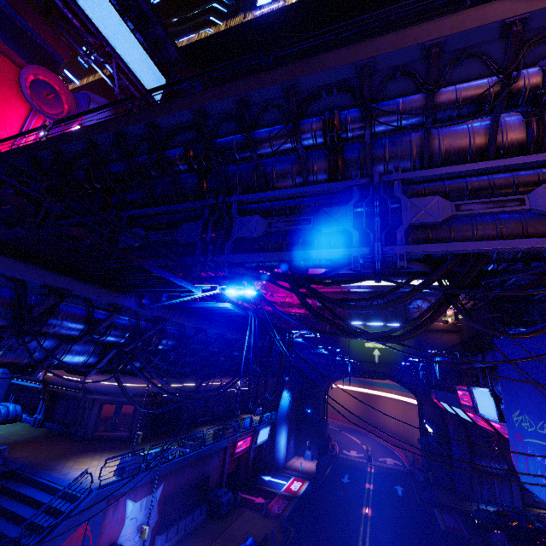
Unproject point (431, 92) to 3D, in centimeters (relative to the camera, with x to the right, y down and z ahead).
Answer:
(382, -435, 659)

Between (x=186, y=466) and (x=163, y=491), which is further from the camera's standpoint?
(x=186, y=466)

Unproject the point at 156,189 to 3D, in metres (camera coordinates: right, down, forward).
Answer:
(-4.78, -3.41, 11.20)

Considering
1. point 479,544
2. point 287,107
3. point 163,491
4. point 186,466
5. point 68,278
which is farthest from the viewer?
point 479,544

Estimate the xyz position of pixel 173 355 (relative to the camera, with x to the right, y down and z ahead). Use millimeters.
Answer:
(-4099, 3395, 11258)

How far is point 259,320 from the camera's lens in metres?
8.71

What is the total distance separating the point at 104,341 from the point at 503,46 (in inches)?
489

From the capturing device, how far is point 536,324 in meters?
39.7

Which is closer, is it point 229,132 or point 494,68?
point 494,68

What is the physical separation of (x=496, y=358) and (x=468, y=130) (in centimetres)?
1200

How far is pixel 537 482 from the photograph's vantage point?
10.4 m

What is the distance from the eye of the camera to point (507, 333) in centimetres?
606

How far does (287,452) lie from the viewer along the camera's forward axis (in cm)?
3403

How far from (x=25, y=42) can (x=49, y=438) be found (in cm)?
3161

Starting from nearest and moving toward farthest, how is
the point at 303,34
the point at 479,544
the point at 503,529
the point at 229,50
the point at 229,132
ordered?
the point at 229,132, the point at 479,544, the point at 503,529, the point at 303,34, the point at 229,50

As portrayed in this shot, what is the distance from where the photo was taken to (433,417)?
33.8 m

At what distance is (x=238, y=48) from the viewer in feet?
183

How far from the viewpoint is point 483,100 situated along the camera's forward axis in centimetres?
666

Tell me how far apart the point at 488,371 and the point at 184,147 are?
1945 centimetres

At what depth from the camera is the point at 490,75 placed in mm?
6934

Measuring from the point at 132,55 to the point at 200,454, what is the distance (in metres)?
39.5

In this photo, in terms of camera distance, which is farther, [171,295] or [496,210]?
[171,295]

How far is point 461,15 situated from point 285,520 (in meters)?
29.6
